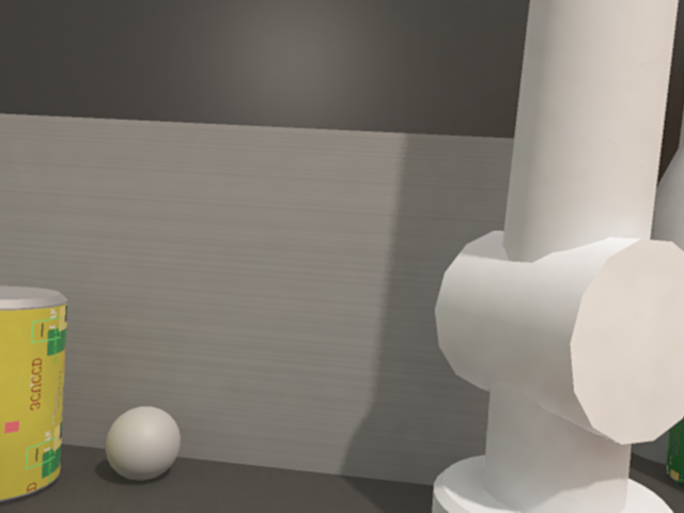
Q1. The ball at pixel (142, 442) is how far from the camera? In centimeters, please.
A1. Estimated at 38.6 centimetres.

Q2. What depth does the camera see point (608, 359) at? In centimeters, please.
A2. Roughly 26.9 centimetres.

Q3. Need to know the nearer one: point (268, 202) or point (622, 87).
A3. It's point (622, 87).

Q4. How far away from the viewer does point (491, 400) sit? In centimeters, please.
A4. Estimated at 32.3 centimetres.

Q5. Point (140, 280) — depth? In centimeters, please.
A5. About 44.5 centimetres.

